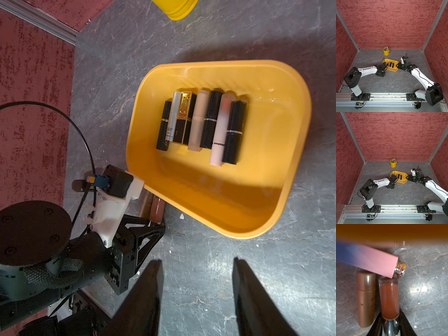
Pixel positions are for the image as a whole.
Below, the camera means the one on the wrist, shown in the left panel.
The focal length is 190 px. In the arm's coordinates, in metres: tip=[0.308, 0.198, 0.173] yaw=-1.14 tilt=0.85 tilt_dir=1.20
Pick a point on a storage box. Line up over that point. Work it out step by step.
Storage box: pixel (270, 140)
Going straight down, the gripper lands at: (262, 233)
Gap right in the picture ≈ -0.008 m (measured parallel to the ground, though from here the point appears right of the landing spot)
Gap up in the picture ≈ 0.094 m
Picture right, in the arm's axes = (cos(yaw), sin(yaw)) = (cos(-1.14), sin(-1.14)) = (0.418, -0.909)
Picture up, in the arm's axes = (-sin(yaw), cos(yaw)) = (0.909, 0.418)
Move = gap right * picture right + gap up * picture up = -0.008 * (0.418, -0.909) + 0.094 * (0.909, 0.418) = (0.082, 0.047) m
Target = tip + move = (0.308, 0.198) + (0.082, 0.047) = (0.390, 0.245) m
Distance to move = sqrt(0.082^2 + 0.047^2) = 0.095 m
Lined up to begin with (within 0.02 m)? 0.095 >= 0.02, so no
